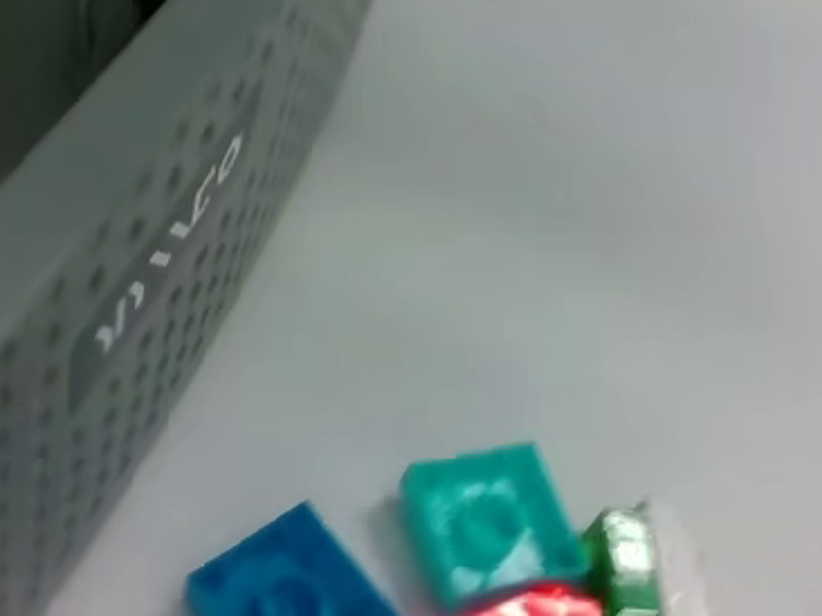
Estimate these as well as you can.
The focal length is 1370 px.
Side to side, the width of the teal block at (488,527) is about 34 mm.
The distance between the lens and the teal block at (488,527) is 295 mm.
